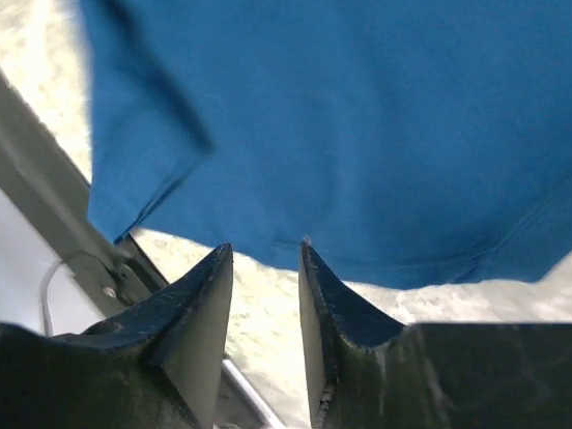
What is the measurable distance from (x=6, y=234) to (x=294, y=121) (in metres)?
0.37

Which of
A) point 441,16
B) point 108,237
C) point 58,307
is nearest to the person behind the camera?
point 441,16

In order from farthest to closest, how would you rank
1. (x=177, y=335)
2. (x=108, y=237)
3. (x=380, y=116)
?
(x=108, y=237) → (x=380, y=116) → (x=177, y=335)

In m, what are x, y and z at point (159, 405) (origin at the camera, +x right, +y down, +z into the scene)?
(-0.021, 0.031, 0.066)

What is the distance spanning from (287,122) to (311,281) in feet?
0.41

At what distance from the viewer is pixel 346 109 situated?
0.647 ft

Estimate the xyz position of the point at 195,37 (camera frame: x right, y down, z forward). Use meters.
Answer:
(-0.048, -0.094, 0.212)

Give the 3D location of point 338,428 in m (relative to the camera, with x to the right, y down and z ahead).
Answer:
(0.009, 0.036, 0.070)

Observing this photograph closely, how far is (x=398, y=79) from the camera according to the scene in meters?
0.18

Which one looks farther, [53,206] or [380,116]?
[53,206]

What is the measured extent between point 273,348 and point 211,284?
22.5cm

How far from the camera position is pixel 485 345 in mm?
33

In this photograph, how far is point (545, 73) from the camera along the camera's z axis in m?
0.16

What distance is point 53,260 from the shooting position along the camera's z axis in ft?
1.32

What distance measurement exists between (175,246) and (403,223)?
17.5 centimetres

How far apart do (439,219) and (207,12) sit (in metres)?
0.16

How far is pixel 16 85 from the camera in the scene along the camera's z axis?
0.30 meters

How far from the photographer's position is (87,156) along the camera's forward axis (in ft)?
0.99

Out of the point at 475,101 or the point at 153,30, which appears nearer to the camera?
the point at 475,101

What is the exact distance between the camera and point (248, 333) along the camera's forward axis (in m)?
0.32

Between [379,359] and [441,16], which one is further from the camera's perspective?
[441,16]

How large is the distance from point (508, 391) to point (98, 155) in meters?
0.30

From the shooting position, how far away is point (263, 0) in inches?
7.39
